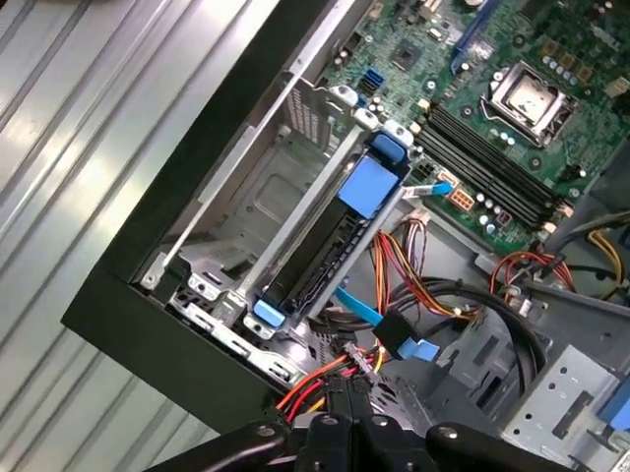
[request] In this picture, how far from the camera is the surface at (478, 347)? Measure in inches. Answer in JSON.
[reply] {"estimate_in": 12.3}
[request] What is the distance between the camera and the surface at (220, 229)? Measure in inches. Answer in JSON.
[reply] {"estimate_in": 14.3}
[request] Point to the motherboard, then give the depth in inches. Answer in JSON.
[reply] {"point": [492, 109], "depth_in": 13.7}
